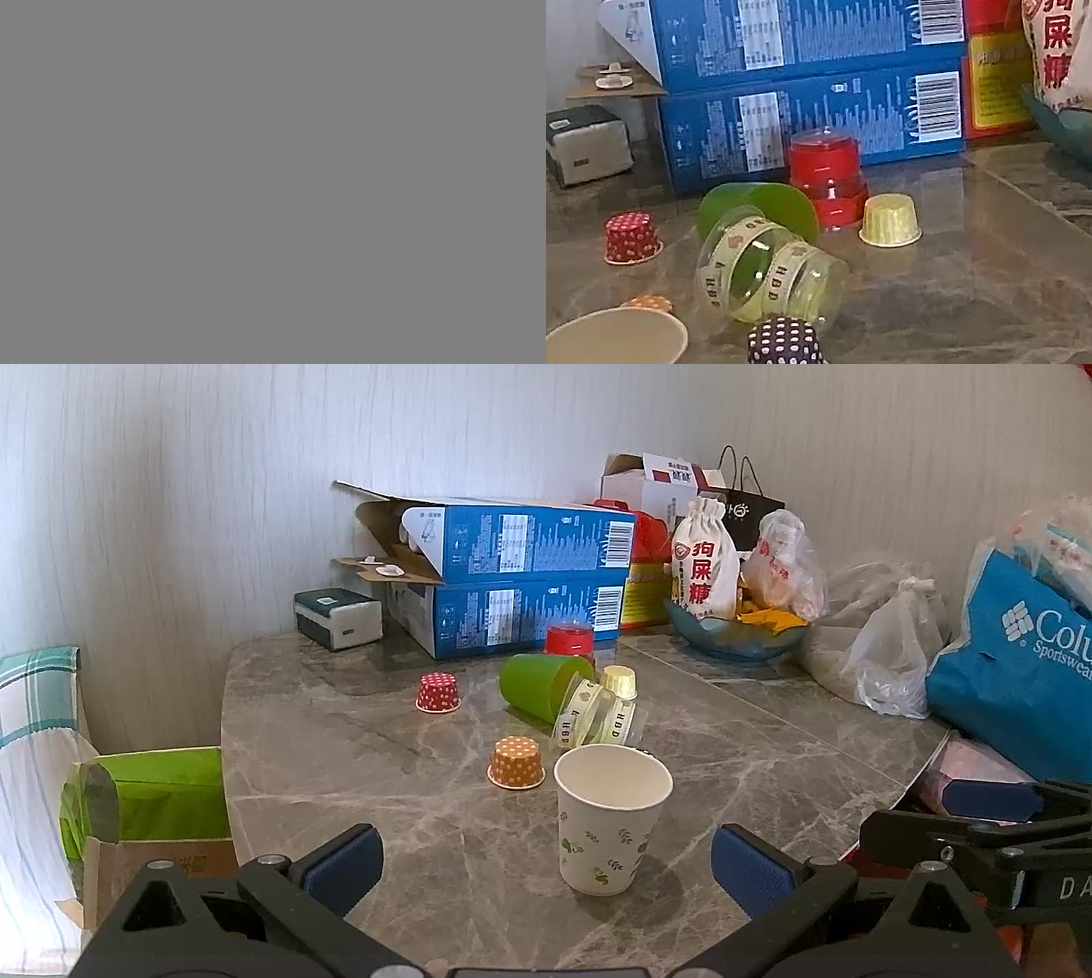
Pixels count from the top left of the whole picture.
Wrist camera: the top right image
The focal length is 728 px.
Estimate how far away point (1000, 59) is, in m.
0.745
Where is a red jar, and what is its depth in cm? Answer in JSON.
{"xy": [827, 176], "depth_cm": 59.0}
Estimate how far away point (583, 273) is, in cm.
59.8
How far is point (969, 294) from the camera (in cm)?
47.3
